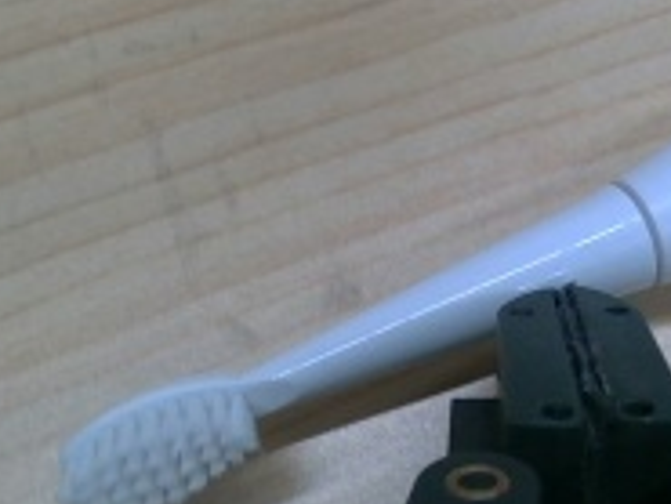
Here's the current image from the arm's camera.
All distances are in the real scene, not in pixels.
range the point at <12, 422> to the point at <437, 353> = 6 centimeters.
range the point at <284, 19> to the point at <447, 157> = 4 centimeters.
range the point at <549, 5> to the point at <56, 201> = 9 centimeters.
